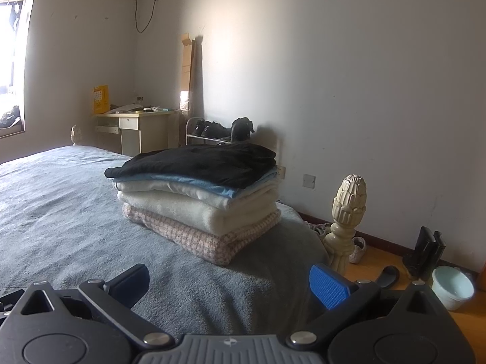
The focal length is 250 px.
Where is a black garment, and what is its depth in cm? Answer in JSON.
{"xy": [233, 165], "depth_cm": 40.1}
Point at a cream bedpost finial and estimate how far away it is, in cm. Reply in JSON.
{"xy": [349, 202], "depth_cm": 53.2}
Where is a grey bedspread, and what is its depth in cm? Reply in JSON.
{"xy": [44, 216], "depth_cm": 54.5}
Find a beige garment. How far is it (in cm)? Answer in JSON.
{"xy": [214, 249], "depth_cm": 41.0}
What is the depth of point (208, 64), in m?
1.750
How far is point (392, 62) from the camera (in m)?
1.048
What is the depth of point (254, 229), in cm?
48.8
